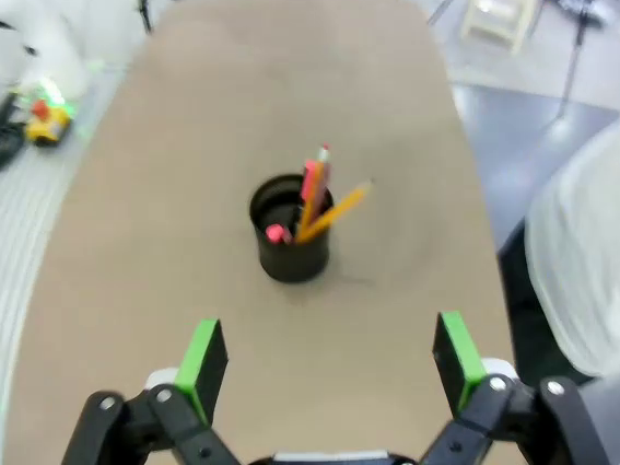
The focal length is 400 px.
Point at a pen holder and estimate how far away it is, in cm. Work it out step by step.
Position in the image: (288, 263)
Edge pixels: (279, 176), (302, 281)
Span in pixels = √((302 − 279)² + (281 − 176)²) = 107 px
True span ≈ 11.7 cm
Distance from the camera = focal length × true span / span in pixels = 400 × 11.7 / 107 = 43.7 cm
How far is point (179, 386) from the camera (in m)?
0.10
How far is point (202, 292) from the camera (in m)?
0.43
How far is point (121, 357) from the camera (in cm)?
38.3
